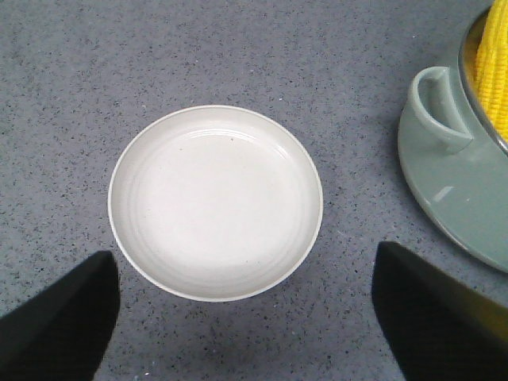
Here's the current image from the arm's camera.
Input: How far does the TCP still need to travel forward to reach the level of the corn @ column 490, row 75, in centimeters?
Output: 21.9cm.
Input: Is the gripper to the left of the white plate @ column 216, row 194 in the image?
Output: No.
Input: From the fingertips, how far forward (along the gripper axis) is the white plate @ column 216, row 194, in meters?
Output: 0.241m.
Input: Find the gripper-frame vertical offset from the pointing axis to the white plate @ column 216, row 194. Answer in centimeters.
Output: 8.5cm down.
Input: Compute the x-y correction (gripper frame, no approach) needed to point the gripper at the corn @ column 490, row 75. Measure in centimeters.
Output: 19.9cm to the right; 2.8cm up.
